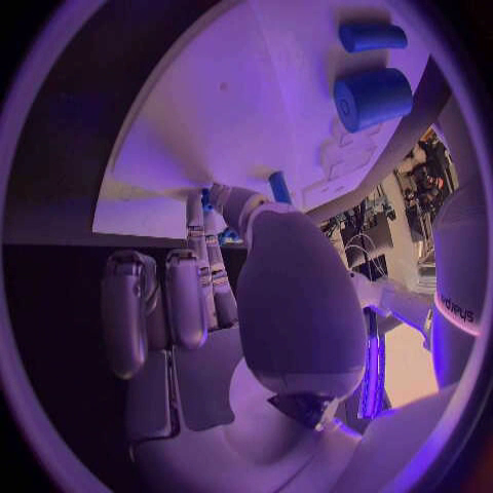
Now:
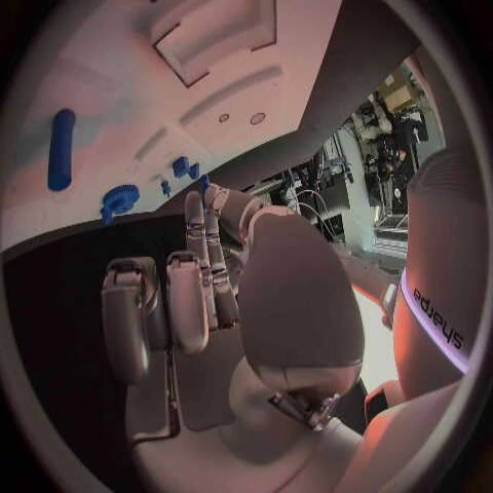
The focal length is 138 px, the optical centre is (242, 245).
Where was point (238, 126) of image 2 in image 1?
[327, 193]
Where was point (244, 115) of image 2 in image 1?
[333, 187]
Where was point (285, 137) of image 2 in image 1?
[346, 194]
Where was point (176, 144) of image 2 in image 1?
[293, 201]
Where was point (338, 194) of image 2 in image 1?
[381, 234]
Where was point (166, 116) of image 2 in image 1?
[300, 187]
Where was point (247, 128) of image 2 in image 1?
[330, 193]
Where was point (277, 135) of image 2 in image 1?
[343, 194]
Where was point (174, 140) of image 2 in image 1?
[294, 199]
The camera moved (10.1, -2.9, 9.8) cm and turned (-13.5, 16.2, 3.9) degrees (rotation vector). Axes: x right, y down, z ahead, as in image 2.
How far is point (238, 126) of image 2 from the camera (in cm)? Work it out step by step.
Same point in image 1: (327, 193)
Lens distortion: too large to triangulate
Depth ~ 16.1 cm
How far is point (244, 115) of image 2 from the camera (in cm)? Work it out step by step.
Same point in image 1: (333, 187)
Lens distortion: too large to triangulate
Depth ~ 14.3 cm
